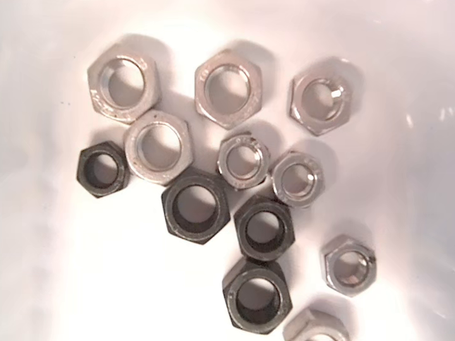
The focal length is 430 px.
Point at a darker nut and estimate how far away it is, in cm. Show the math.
Location: (198, 230)
Edges: (188, 169), (202, 243)
Apparent size = √((202 − 188)² + (243 − 169)²) = 75 px
Real size ≈ 2.6 cm
Depth = focal length × real size ÷ apparent size = 430 × 2.6 ÷ 75 = 14.9 cm
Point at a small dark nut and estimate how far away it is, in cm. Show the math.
Location: (100, 177)
Edges: (77, 177), (126, 161)
Apparent size = √((126 − 77)² + (177 − 161)²) = 52 px
Real size ≈ 1.9 cm
Depth = focal length × real size ÷ apparent size = 430 × 1.9 ÷ 52 = 15.7 cm
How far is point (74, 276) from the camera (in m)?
0.166
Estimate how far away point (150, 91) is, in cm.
15.0
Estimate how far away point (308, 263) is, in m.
0.166
